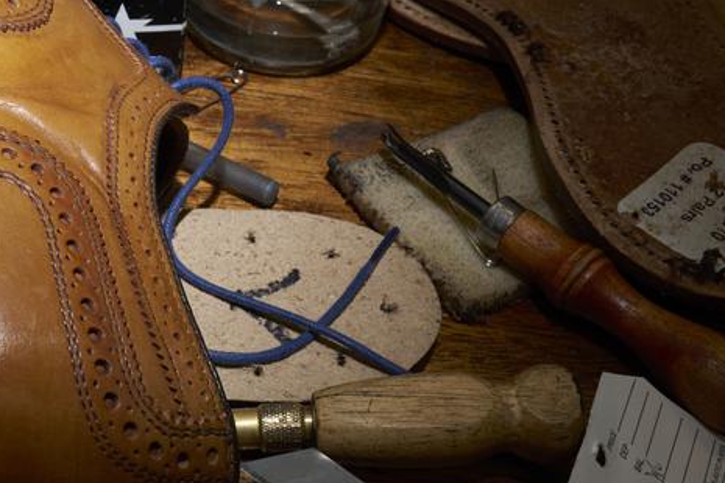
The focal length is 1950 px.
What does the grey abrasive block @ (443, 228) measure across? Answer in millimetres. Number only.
59
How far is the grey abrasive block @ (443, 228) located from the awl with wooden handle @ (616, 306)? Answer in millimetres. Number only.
62
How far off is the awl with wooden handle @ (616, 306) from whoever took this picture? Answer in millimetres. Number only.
558
